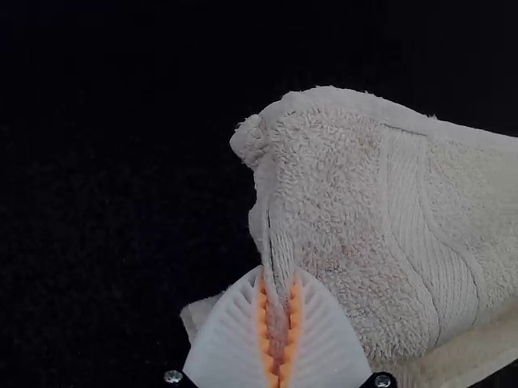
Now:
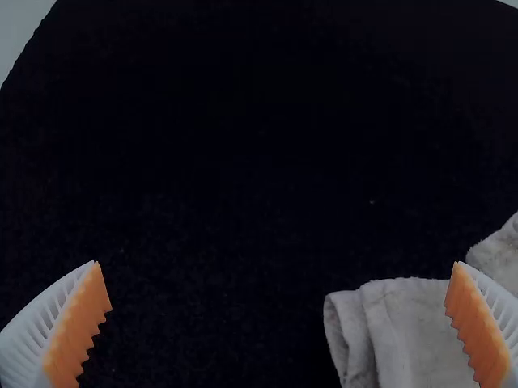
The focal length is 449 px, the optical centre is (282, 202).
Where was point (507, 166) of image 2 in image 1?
[435, 65]
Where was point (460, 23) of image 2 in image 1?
out of view
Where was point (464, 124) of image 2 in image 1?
[368, 18]
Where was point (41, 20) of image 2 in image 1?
out of view
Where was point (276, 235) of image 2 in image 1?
[110, 251]
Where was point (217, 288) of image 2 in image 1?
[53, 346]
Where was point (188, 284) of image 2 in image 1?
[23, 348]
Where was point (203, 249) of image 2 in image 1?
[28, 294]
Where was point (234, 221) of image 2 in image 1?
[57, 244]
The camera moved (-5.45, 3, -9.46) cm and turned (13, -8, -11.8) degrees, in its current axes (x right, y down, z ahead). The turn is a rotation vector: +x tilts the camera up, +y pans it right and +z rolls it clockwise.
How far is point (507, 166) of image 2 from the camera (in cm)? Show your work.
In image 1: (435, 65)
Lens distortion: too large to triangulate
Depth by eye ≈ 37.7 cm
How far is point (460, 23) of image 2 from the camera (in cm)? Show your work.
In image 1: out of view, so can't triangulate
Depth by eye ≈ 57.7 cm
